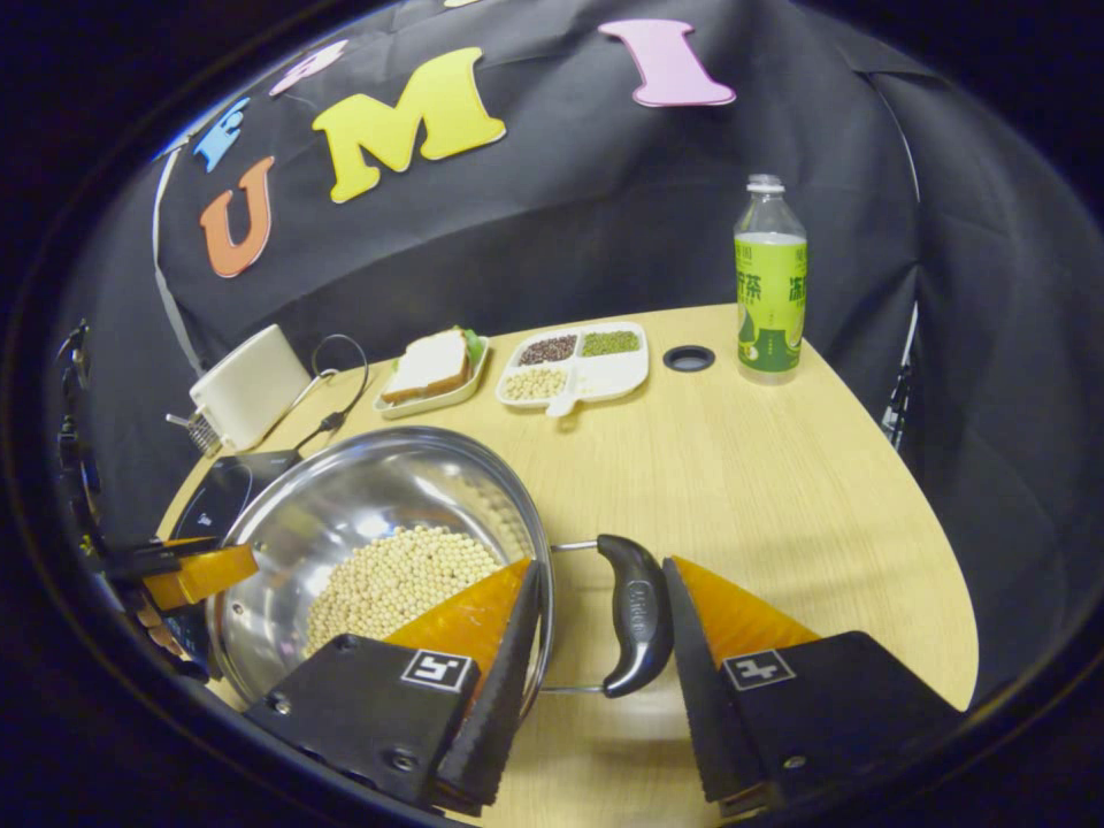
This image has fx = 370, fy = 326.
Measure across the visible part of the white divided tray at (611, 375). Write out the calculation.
Real size ≈ 16.8 cm
Edges: (497, 385), (649, 353)
Size in pixels = √((649 − 497)² + (385 − 353)²) = 155 px
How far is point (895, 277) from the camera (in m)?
0.488
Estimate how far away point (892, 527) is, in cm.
17.2
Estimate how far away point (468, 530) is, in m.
0.234
